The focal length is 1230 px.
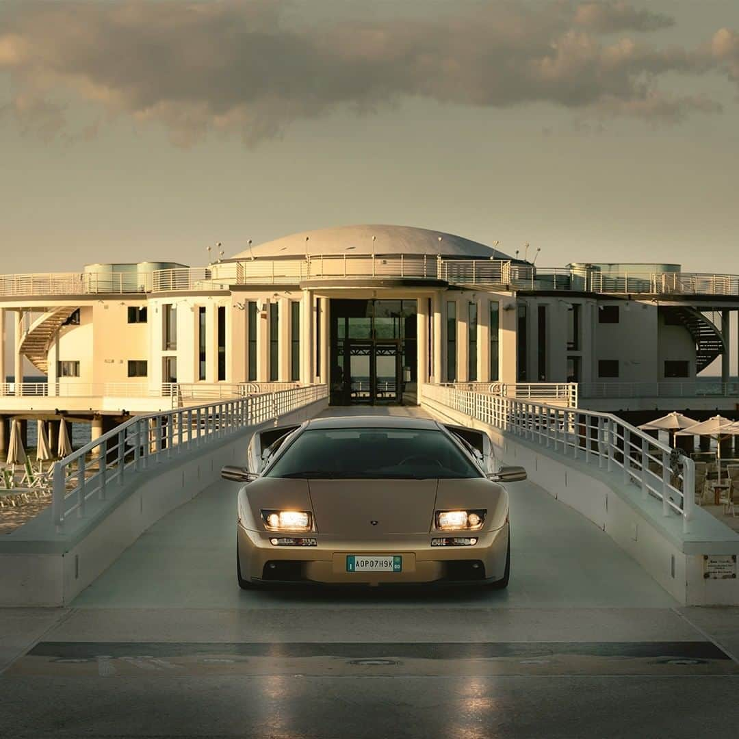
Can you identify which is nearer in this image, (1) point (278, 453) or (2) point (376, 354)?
(1) point (278, 453)

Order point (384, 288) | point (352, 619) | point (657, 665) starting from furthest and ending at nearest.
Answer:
1. point (384, 288)
2. point (352, 619)
3. point (657, 665)

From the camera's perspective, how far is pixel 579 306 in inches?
3142

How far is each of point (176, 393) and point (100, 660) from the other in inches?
2231

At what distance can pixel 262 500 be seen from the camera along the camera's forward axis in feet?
33.4

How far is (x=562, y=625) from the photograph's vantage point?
30.5 ft

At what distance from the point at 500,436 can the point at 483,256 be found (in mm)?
52625

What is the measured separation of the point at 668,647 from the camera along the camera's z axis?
8.56 m

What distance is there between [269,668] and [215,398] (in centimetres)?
5799

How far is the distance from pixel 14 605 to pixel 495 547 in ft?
12.9

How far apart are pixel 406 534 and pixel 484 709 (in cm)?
295

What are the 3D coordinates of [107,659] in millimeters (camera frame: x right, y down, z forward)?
(-1744, 1930, 8148)

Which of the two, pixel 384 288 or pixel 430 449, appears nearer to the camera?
pixel 430 449

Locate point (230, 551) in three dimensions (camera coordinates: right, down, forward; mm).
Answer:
(-1439, 1887, 12734)

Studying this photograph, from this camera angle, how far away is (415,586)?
9.80 metres

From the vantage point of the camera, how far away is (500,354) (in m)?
71.4

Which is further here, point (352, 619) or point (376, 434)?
point (376, 434)

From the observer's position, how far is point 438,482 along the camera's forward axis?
10445 millimetres

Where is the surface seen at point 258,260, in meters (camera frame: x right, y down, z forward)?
(-6.81, -6.73, 75.62)

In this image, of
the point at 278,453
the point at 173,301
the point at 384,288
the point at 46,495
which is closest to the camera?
the point at 278,453

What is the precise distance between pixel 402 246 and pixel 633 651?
7130 centimetres

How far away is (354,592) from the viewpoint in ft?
34.1

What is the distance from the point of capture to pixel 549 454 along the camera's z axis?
19.9 meters
